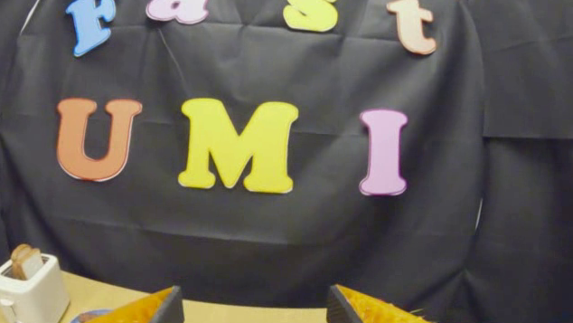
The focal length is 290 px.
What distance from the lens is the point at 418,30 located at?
0.911m

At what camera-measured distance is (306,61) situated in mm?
871

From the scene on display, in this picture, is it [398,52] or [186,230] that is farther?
[398,52]

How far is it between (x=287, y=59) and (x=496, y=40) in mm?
829

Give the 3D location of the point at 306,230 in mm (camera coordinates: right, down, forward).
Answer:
(63, 235, 849)

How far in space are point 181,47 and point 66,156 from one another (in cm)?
54.7

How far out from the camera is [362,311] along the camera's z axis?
0.372 ft

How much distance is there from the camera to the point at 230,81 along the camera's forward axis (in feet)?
2.743

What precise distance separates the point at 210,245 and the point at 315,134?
49.6 centimetres

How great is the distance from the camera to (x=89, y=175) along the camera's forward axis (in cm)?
74.9

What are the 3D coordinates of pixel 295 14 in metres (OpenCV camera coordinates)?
(0.037, -0.572, 0.870)

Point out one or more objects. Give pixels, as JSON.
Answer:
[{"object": "white toaster", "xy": [32, 295]}]

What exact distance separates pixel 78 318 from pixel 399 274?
0.964 meters

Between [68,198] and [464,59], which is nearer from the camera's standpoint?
[68,198]

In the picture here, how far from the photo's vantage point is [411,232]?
2.905 feet

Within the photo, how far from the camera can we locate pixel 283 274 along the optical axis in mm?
840

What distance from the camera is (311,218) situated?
85.2 cm
